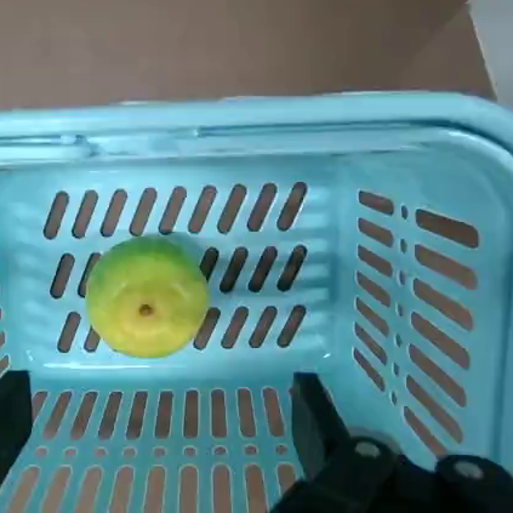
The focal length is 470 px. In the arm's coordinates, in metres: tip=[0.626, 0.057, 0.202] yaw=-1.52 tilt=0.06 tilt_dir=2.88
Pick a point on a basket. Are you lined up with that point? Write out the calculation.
Basket: at (284, 113)
Going straight down, the gripper lands at: (184, 262)
Error right in the image ≈ 0.040 m
Error up in the image ≈ 0.087 m
Image right, in the arm's axes = (cos(yaw), sin(yaw)) = (cos(-1.52), sin(-1.52)) = (0.051, -0.999)
Image up, in the arm's axes = (-sin(yaw), cos(yaw)) = (0.999, 0.051)
Move = error right × image right + error up × image up = 0.040 × (0.051, -0.999) + 0.087 × (0.999, 0.051) = (0.089, -0.036) m
Goal = tip + move = (0.626, 0.057) + (0.089, -0.036) = (0.715, 0.021) m
Length of the move = √(0.089² + (-0.036)²) = 0.096 m
Lined up (within 0.02 m)? 0.096 ≥ 0.02, so no
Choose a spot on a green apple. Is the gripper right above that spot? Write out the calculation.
Green apple: at (148, 298)
Going straight down, the gripper lands at: (184, 262)
Error right in the image ≈ -0.022 m
Error up in the image ≈ -0.018 m
Image right, in the arm's axes = (cos(yaw), sin(yaw)) = (cos(-1.52), sin(-1.52)) = (0.051, -0.999)
Image up, in the arm's axes = (-sin(yaw), cos(yaw)) = (0.999, 0.051)
Move = error right × image right + error up × image up = -0.022 × (0.051, -0.999) + (-0.018) × (0.999, 0.051) = (-0.019, 0.021) m
Goal = tip + move = (0.626, 0.057) + (-0.019, 0.021) = (0.607, 0.078) m
Length of the move = √((-0.019)² + 0.021²) = 0.028 m
Lined up (within 0.02 m)? 0.028 ≥ 0.02, so no
